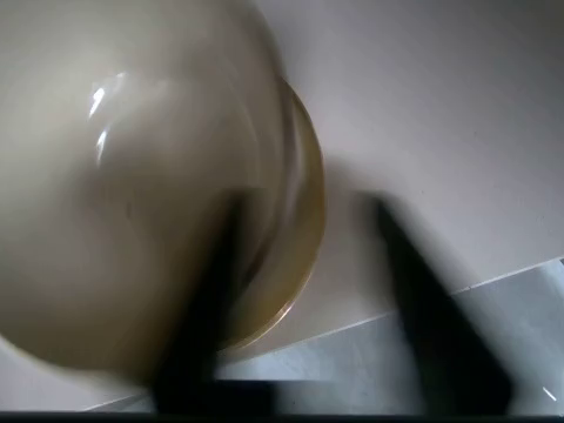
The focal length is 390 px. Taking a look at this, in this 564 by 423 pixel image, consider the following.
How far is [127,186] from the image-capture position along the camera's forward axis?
0.180m

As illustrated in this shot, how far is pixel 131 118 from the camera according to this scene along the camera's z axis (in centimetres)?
17.3

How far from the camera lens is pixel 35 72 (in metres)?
0.154

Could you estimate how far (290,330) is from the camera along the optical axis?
194mm

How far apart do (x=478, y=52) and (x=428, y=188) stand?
0.208ft

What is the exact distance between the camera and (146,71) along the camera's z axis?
163 millimetres

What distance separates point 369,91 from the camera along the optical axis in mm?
186

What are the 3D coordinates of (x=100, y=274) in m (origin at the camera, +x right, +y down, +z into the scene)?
(-0.081, 0.028, 0.173)

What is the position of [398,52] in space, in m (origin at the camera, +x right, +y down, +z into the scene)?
(0.055, -0.075, 0.182)

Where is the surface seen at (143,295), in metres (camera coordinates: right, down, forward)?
(-0.060, 0.037, 0.170)

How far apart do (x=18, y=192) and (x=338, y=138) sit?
0.147 m

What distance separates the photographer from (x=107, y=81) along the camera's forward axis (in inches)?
6.52

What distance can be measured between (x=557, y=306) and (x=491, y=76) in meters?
0.439

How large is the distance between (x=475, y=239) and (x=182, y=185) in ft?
0.426

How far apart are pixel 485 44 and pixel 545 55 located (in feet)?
0.078

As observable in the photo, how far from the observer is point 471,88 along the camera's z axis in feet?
0.555

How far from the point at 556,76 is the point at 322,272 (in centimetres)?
13.0

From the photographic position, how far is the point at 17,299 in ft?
0.502
